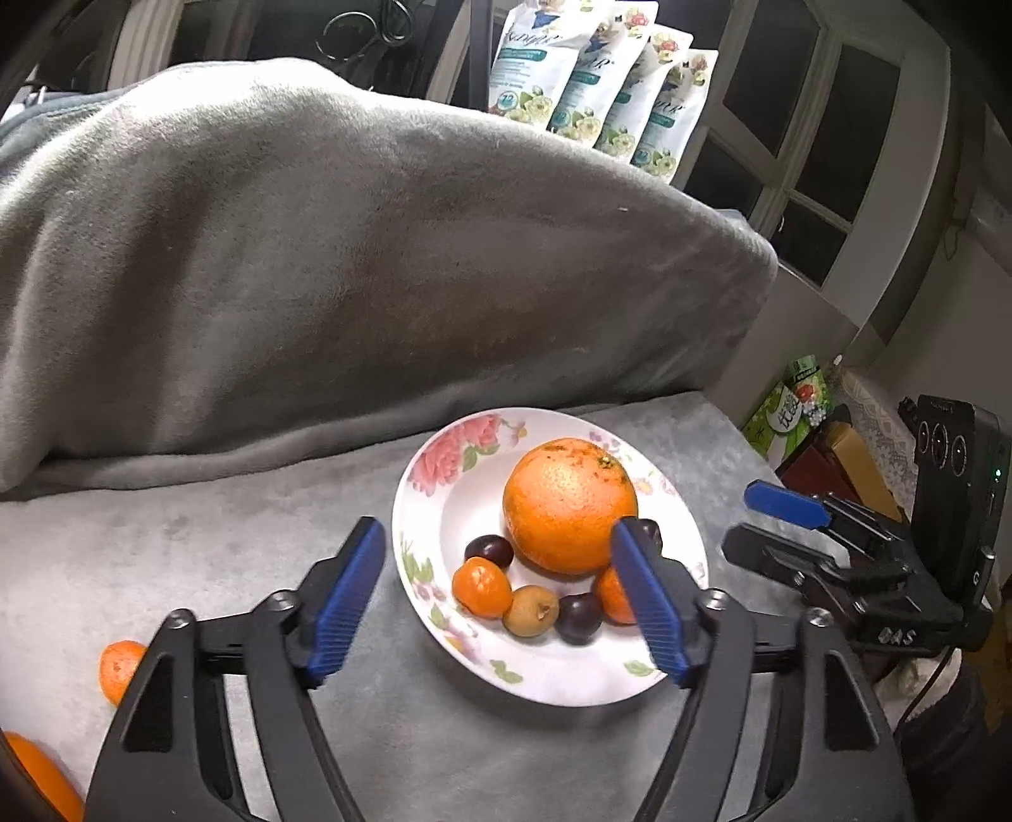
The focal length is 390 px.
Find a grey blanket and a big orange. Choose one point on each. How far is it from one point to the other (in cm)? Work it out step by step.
Grey blanket: pixel (258, 267), depth: about 13.2 cm
Big orange: pixel (567, 492), depth: about 17.4 cm
Difference in the image plane: about 16.5 cm
Depth difference = 17.4 - 13.2 = 4.2 cm
Distance = sqrt(difference in the image plane^2 + depth difference^2) = sqrt(16.5^2 + 4.2^2) = 17.0 cm
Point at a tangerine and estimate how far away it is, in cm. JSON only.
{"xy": [482, 589], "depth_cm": 15.5}
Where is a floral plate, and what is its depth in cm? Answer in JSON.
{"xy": [448, 501], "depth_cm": 20.0}
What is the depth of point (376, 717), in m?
0.123
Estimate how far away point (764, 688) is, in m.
0.157
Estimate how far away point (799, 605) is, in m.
0.209
